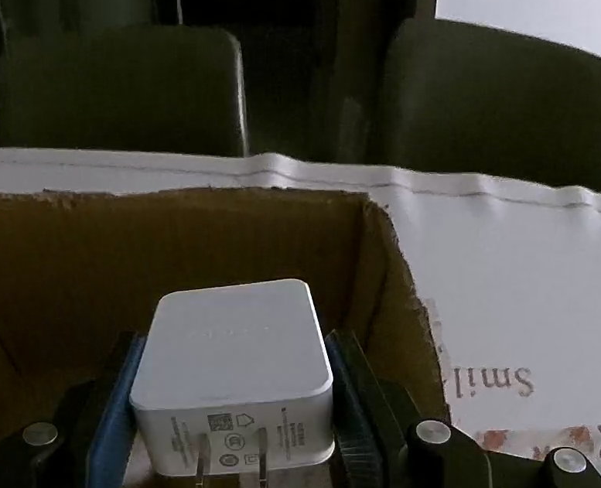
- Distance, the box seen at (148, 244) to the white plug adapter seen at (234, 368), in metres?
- 0.125 m.
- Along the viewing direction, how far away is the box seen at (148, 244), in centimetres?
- 21.2 cm.
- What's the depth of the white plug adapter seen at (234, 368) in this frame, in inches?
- 4.1 in.
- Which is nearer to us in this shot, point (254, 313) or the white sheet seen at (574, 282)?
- Point (254, 313).
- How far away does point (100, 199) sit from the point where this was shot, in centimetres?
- 20.0 cm.
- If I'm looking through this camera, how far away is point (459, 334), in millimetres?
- 339 mm.
